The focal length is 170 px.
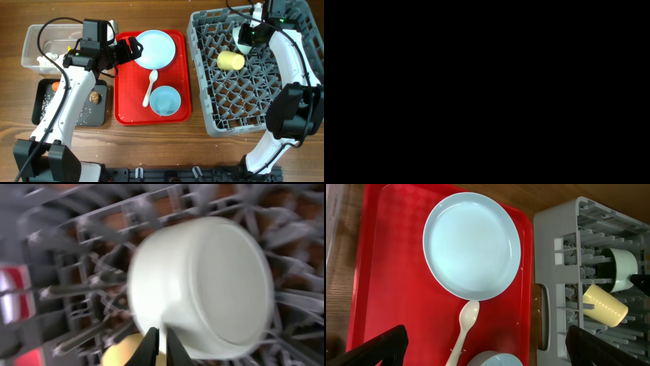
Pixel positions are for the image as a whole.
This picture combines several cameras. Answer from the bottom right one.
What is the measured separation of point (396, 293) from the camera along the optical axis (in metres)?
0.234

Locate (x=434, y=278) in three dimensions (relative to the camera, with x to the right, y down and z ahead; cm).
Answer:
(-8.6, 0.4, 26.2)

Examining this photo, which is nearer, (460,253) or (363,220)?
(363,220)

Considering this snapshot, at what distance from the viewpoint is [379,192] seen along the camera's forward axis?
0.746ft

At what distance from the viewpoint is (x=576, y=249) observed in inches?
12.18

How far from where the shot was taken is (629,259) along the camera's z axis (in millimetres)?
377

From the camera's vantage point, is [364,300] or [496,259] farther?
[496,259]

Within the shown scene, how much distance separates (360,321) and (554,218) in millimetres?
390

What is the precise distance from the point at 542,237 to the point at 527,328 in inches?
8.16

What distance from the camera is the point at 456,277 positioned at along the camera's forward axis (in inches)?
10.92

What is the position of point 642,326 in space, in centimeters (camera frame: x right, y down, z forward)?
(44.6, 14.8, 47.1)

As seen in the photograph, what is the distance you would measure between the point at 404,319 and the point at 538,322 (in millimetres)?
282

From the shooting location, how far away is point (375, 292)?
22.1 centimetres

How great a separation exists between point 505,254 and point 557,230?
0.421ft

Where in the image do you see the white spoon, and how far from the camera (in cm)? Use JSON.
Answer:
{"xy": [463, 328], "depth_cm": 27.2}

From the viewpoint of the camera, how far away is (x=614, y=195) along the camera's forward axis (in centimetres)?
55.1

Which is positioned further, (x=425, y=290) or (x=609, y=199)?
(x=609, y=199)

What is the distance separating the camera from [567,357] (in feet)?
1.012
